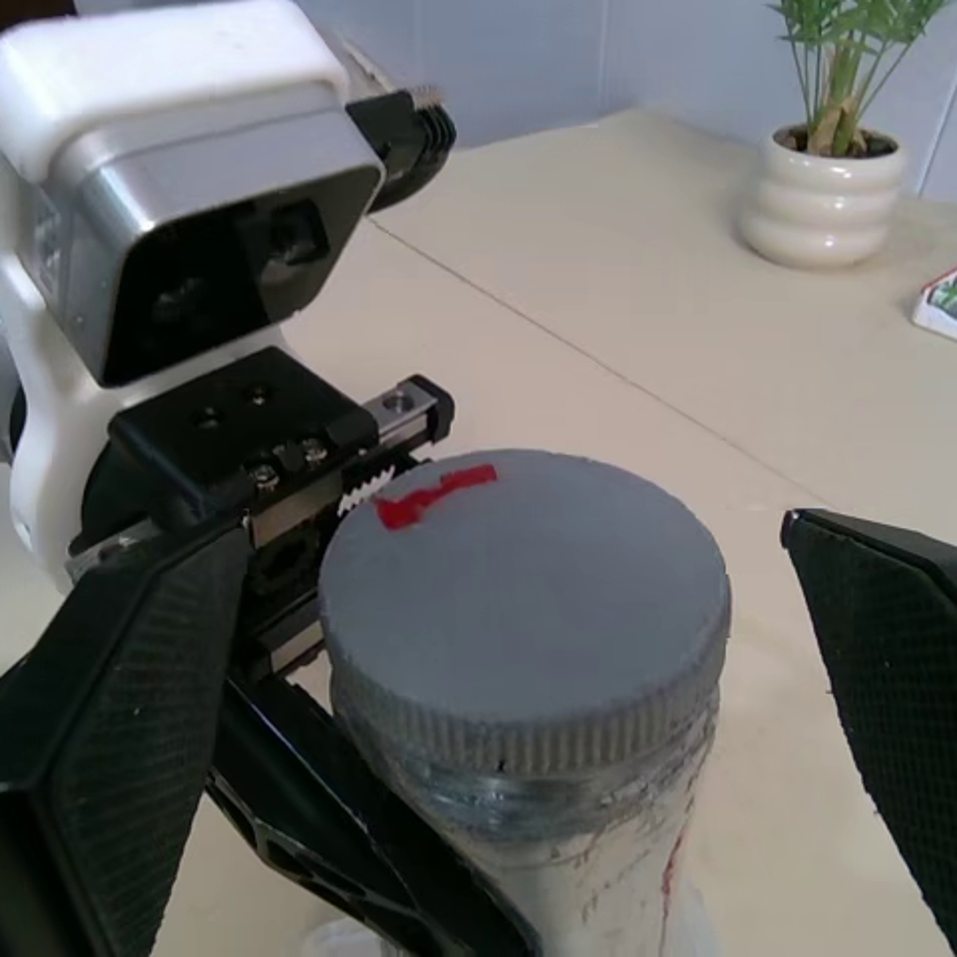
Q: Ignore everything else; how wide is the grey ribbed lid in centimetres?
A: About 4.6 centimetres.
